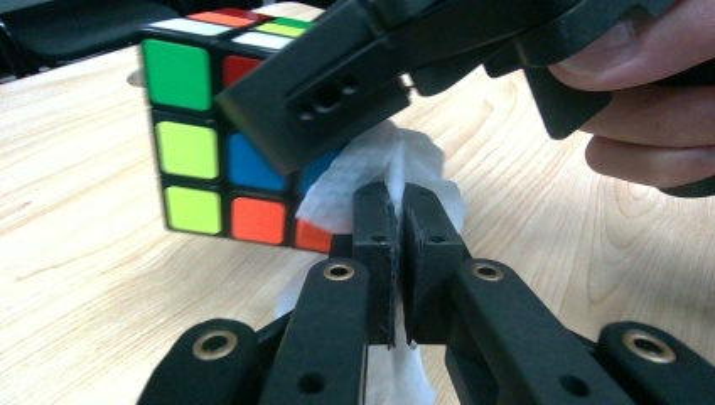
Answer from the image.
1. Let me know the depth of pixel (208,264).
18.8 centimetres
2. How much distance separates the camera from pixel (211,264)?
18.8 centimetres
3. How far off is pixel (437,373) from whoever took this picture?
14.9 centimetres
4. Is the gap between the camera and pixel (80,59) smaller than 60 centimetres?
no
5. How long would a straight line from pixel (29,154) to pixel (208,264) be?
17.9 centimetres
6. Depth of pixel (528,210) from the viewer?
22.0 centimetres
